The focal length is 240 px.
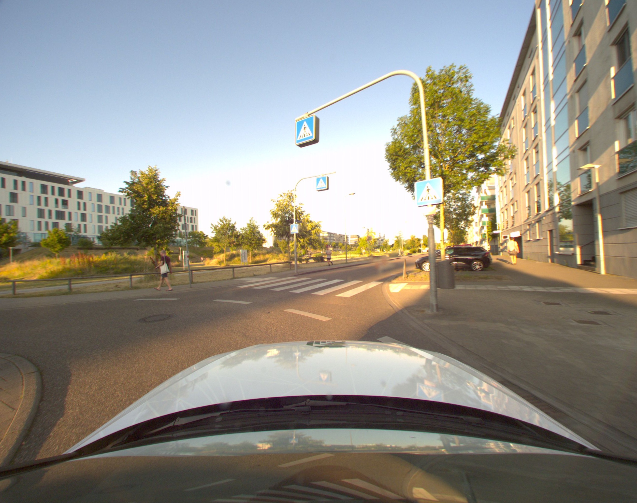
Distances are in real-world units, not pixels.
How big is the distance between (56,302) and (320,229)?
25305 millimetres

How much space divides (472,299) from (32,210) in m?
103

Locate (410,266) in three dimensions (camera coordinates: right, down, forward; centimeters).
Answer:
(768, 141, 2089)

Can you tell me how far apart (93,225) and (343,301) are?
103403 mm

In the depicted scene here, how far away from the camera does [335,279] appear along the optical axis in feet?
40.7

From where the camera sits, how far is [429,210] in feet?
81.4

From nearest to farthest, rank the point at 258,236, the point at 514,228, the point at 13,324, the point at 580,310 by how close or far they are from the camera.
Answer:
the point at 580,310 < the point at 13,324 < the point at 514,228 < the point at 258,236

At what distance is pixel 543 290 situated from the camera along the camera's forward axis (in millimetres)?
7130

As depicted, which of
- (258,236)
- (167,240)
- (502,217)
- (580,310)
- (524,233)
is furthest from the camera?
(258,236)

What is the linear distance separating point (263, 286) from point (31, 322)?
644 centimetres

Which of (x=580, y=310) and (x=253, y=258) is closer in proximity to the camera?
(x=580, y=310)

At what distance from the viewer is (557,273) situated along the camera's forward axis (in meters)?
10.8

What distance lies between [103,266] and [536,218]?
120 ft

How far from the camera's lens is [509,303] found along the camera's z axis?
5929 mm

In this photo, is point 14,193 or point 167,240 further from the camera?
point 14,193

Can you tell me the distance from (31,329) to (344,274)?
12.4 metres

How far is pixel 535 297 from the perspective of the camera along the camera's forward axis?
20.9 feet

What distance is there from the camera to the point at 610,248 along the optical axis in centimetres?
965

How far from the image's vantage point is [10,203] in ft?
204

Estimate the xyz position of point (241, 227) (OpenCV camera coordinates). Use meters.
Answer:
(-13.62, -3.80, 40.13)

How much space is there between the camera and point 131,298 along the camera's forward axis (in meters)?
8.92

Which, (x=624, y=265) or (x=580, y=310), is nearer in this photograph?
(x=580, y=310)

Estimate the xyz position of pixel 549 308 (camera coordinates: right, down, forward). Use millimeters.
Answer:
(5112, 1290, 5378)
